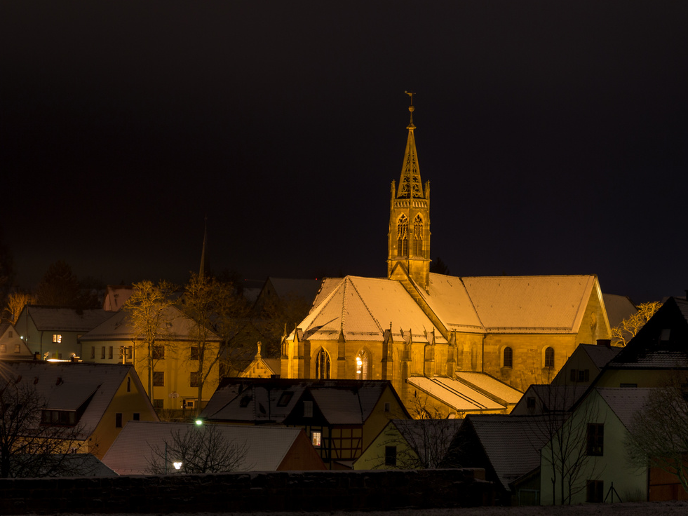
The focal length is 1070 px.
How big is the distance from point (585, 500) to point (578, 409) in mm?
3317

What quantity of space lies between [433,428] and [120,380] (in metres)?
18.3

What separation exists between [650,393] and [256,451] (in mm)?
17295

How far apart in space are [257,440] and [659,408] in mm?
18461

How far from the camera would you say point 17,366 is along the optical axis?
67.1 m

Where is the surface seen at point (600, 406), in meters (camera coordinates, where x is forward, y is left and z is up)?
(38.88, -9.30, -5.42)

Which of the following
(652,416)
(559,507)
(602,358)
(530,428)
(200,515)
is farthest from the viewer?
(602,358)

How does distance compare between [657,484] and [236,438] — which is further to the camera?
[236,438]

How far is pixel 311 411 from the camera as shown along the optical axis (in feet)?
203

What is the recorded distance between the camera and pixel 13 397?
147ft

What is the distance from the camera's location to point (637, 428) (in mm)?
37144

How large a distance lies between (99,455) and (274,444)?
1363 cm

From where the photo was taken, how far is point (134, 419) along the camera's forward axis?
5944cm

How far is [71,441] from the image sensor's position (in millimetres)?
55947

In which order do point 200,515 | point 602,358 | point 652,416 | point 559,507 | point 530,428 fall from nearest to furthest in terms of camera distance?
point 200,515 → point 559,507 → point 652,416 → point 530,428 → point 602,358

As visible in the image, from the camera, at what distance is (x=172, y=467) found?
1731 inches

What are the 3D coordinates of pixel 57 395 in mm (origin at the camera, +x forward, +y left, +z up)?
(60179, 16387, -7848)

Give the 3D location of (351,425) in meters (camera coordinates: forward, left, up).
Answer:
(61.31, -0.40, -9.67)

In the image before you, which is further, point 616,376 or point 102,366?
point 102,366

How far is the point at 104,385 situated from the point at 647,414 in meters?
33.0

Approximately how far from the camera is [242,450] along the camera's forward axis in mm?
46563

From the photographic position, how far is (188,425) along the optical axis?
49.5 meters

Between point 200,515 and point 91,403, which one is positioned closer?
point 200,515
